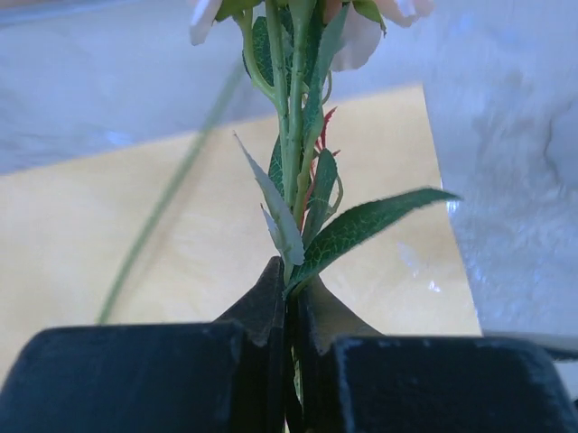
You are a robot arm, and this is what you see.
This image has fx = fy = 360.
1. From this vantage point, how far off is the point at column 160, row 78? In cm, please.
roughly 31.4 cm
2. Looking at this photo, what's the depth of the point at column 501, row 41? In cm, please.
roughly 28.7 cm
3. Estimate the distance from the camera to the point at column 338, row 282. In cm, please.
roughly 29.3 cm
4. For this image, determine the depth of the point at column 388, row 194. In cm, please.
roughly 29.1 cm
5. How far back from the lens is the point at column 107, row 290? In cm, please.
roughly 30.9 cm
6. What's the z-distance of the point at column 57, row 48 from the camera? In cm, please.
roughly 32.5 cm
